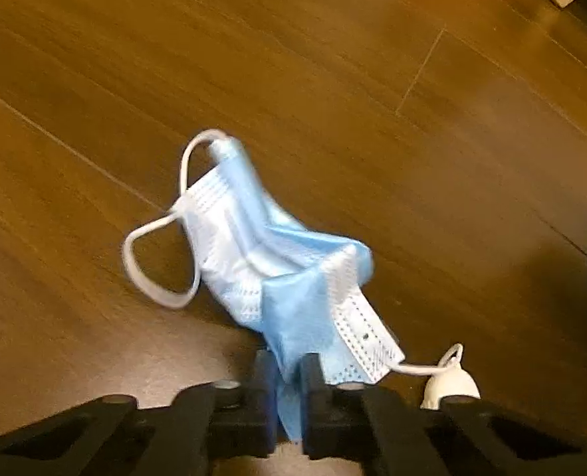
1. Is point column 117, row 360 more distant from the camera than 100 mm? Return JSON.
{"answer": true}
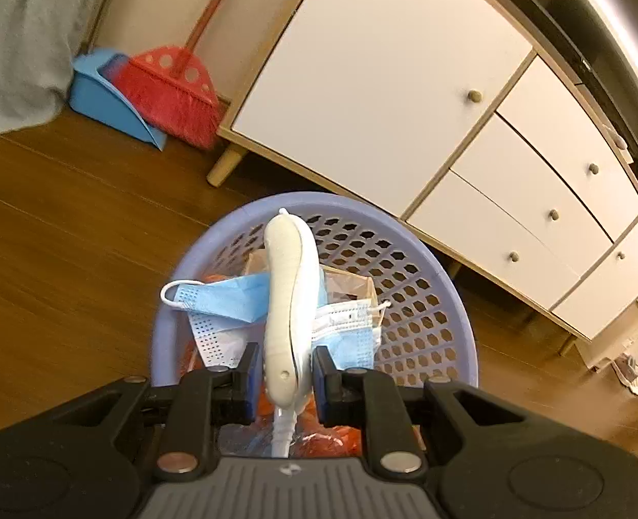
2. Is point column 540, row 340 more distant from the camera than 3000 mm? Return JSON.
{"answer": false}
